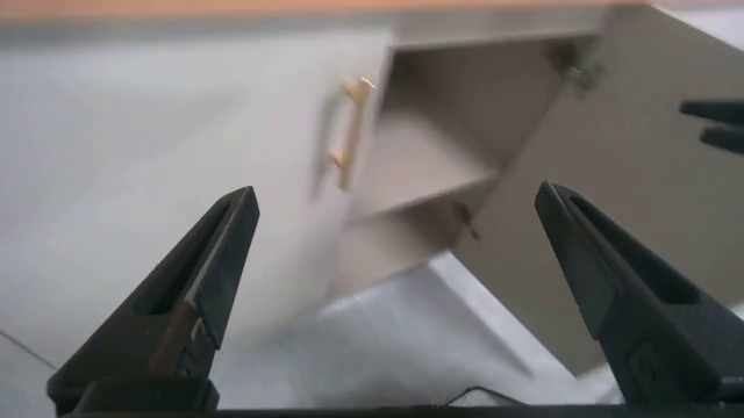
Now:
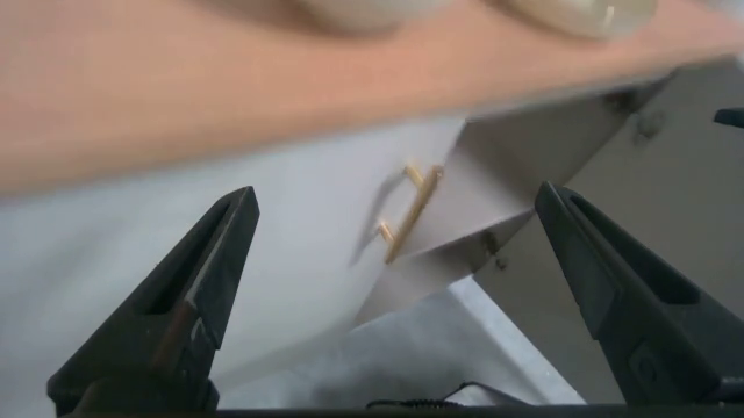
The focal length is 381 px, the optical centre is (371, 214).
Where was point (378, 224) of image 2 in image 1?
[329, 150]
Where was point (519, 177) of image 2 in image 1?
[484, 145]
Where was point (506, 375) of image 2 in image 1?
[486, 346]
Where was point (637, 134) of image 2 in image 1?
[578, 87]
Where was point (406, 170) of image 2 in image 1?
[343, 84]
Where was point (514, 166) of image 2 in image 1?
[479, 135]
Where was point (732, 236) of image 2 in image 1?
[667, 172]
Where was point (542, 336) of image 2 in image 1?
[517, 301]
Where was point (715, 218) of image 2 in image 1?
[652, 157]
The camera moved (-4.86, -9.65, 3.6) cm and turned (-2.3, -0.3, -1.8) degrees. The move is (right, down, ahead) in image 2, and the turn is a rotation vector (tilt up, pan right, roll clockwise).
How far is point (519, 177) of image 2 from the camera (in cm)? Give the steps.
Same point in image 1: (484, 145)
Lens distortion: small
Without the rotation = (484, 145) rotated by (2.3, 0.3, 1.8) degrees = (489, 133)
Parallax in y = 133 − 177 = -44 px
Pixels from centre = 133 − 214 = -81 px
Depth = (focal length × move down − pixels from centre × move ahead) ÷ parallax = (381 × (-9.65) − (-81) × 3.6) ÷ (-44) = (-3676.65 − (-291.6)) ÷ (-44) = -3385.05 ÷ (-44) = 76.9 cm
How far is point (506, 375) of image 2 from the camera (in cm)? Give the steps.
Same point in image 1: (486, 346)
Lens distortion: small
Without the rotation = (486, 346) rotated by (2.3, 0.3, 1.8) degrees = (483, 333)
Parallax in y = 333 − 375 = -42 px
Pixels from centre = 333 − 214 = 119 px
Depth = (focal length × move down − pixels from centre × move ahead) ÷ parallax = (381 × (-9.65) − 119 × 3.6) ÷ (-42) = (-3676.65 − 428.4) ÷ (-42) = -4105.05 ÷ (-42) = 97.7 cm
